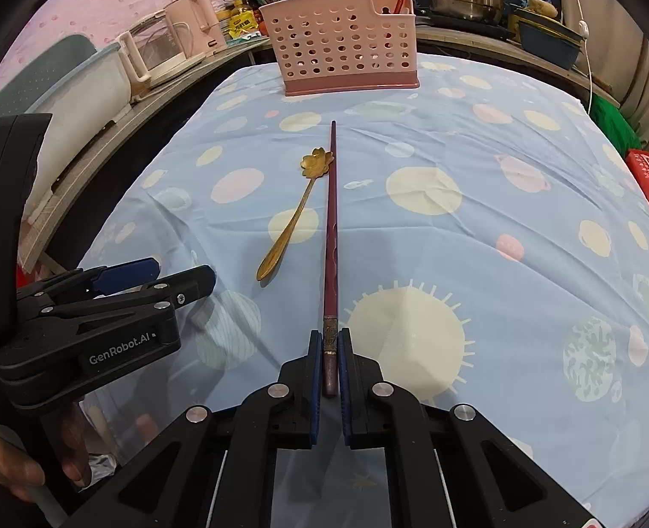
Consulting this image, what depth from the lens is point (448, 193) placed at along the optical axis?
6.40 inches

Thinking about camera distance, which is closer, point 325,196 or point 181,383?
point 181,383

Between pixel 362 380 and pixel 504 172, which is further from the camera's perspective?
pixel 504 172

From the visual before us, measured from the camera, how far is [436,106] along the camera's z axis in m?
0.234

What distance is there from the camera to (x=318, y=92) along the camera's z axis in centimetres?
30.1

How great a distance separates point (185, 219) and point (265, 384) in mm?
157

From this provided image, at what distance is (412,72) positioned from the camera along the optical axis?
0.259 m

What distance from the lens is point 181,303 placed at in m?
0.123

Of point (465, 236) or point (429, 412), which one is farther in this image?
point (465, 236)

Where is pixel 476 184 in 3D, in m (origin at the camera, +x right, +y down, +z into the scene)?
(0.110, -0.059, 0.163)

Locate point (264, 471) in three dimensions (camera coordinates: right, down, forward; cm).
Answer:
(-1.3, 4.4, 4.3)

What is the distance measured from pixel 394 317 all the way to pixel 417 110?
8.77 inches

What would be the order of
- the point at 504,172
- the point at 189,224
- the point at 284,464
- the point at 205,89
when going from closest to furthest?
the point at 284,464, the point at 504,172, the point at 189,224, the point at 205,89

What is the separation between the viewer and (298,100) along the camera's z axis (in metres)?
0.296

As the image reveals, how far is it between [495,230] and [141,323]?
189 millimetres

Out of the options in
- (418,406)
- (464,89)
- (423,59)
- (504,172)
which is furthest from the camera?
(423,59)

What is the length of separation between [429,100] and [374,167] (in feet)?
0.494

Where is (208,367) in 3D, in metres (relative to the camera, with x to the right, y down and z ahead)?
(-0.065, 0.057, 0.130)

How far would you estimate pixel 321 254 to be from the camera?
0.155 m

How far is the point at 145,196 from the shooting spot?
0.251 m

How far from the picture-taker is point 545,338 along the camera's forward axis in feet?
0.325

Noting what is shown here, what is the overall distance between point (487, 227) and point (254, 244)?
0.150 m

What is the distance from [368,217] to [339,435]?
12.5cm
